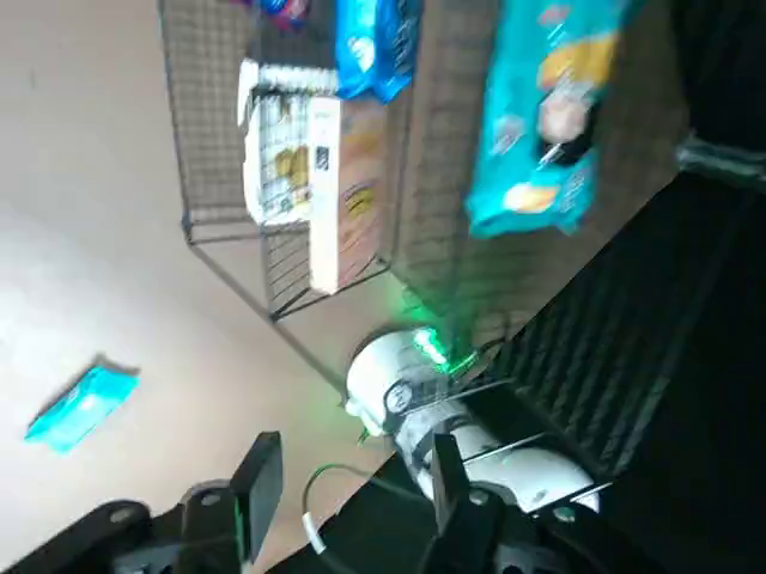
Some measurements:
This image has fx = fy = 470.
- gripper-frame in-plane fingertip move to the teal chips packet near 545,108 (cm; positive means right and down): 7, -12
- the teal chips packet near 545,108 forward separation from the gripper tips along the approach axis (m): 0.04
